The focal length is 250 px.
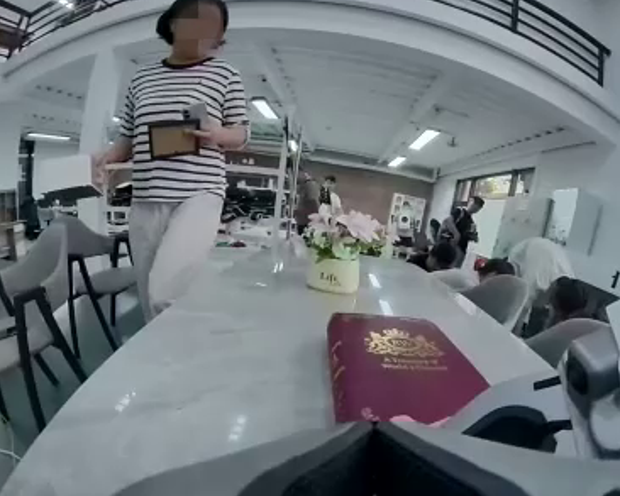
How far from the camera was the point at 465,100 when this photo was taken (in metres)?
2.791

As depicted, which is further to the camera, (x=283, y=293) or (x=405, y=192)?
(x=405, y=192)

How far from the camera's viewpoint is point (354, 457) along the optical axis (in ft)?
0.243

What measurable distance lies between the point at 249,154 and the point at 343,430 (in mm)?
6500

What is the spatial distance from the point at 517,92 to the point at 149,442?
3.067 metres

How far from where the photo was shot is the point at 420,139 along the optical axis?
3955mm

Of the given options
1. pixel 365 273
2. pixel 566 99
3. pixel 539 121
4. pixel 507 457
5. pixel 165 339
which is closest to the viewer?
pixel 507 457

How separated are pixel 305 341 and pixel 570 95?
3.256 meters

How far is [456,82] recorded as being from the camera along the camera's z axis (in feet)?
8.128

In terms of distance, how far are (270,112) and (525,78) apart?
3.353 metres

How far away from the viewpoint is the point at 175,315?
400 mm

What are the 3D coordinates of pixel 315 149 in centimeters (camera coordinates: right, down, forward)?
(8.3, -215.1, 561.3)

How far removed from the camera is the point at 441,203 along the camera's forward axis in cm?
496.2

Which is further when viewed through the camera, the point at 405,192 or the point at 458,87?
the point at 405,192

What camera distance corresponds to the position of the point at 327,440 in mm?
78

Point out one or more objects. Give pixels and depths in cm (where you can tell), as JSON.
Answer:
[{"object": "book", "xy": [392, 363], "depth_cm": 23.7}, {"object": "striped shirt", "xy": [187, 90]}]

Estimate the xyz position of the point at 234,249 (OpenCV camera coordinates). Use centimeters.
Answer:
(-81.6, 0.7, 281.9)

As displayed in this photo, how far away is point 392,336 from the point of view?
0.975ft
